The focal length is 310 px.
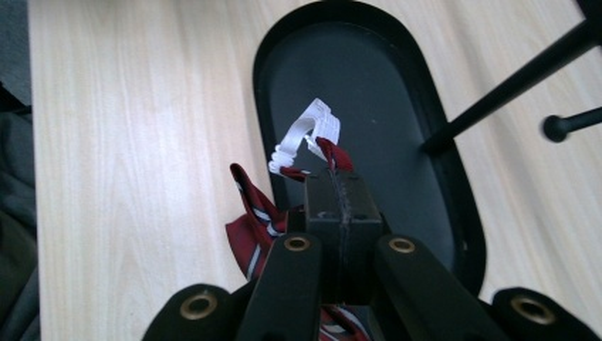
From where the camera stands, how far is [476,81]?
304mm

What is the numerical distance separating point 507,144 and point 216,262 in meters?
0.287

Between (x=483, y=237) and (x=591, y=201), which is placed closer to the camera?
(x=483, y=237)

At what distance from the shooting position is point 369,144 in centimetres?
28.2

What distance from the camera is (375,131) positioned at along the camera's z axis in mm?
285

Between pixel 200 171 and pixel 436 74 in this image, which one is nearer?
pixel 200 171

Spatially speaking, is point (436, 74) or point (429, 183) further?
point (436, 74)

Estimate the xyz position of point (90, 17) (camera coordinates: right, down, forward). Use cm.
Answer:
(-21.0, -15.3, 30.6)

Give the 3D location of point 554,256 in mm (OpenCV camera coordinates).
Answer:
(222, 75, 267)

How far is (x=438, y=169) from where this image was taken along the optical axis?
0.908ft

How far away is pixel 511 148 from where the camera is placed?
29.0 centimetres

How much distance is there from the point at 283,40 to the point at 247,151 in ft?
0.374

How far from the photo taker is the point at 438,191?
274 mm

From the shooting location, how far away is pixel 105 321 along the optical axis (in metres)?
0.242

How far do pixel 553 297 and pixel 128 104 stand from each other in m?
0.411

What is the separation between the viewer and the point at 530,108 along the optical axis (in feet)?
0.983

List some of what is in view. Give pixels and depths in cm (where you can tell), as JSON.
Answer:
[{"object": "tie", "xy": [254, 216]}, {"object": "tray", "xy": [369, 78], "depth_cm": 29.6}]

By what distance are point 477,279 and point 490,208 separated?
0.069 metres
